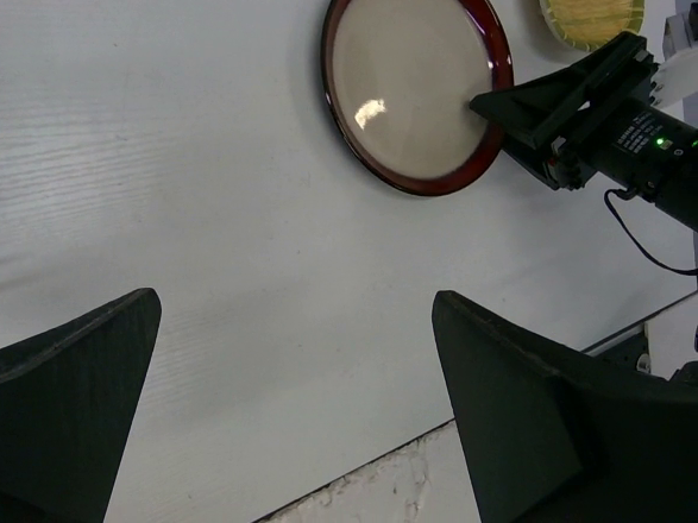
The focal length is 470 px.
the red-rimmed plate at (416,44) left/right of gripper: right
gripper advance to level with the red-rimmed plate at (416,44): 12.1 in
